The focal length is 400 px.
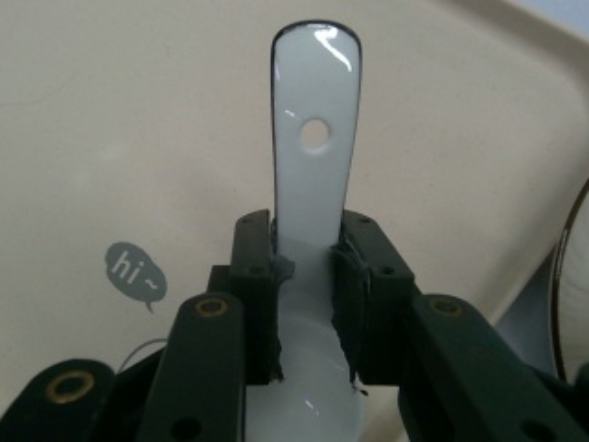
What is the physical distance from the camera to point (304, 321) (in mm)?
95

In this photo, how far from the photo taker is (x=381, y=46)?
177 millimetres

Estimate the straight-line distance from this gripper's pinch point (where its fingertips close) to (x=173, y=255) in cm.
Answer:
7.1

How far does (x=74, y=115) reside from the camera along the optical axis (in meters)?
0.182

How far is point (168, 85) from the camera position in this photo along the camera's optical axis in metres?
0.182

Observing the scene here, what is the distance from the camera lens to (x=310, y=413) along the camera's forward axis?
0.310ft

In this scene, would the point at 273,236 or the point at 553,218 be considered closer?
the point at 273,236

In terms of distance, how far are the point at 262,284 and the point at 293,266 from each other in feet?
0.059

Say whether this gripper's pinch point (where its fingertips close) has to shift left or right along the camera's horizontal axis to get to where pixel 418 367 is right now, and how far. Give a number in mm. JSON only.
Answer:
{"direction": "right", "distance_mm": 20}

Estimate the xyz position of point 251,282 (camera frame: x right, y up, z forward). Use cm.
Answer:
(-0.8, -1.2, 7.5)

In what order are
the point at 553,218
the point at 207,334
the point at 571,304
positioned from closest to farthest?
the point at 207,334
the point at 571,304
the point at 553,218

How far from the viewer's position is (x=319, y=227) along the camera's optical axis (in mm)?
91

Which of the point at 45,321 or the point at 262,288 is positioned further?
the point at 45,321

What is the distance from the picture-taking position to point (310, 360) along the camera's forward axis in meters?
0.094

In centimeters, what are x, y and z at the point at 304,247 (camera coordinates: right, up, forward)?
(0.2, -0.6, 9.2)

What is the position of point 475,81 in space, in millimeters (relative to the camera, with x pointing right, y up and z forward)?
(75, 58, 170)

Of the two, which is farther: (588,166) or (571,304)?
(588,166)

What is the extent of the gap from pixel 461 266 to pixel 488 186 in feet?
0.109

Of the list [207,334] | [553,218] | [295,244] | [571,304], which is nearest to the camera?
[207,334]

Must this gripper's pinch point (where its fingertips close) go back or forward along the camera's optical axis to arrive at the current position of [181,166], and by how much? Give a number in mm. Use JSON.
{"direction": "forward", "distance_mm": 58}

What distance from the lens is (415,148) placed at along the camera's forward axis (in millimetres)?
165

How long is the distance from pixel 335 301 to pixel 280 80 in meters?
0.050

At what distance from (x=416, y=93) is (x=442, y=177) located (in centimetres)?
3.9

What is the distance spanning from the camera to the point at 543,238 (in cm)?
15.1

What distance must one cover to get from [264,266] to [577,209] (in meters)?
0.104

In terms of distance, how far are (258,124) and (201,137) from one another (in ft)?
0.085

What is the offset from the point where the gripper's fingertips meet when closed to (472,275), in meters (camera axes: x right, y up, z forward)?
(0.064, -0.014, 0.038)
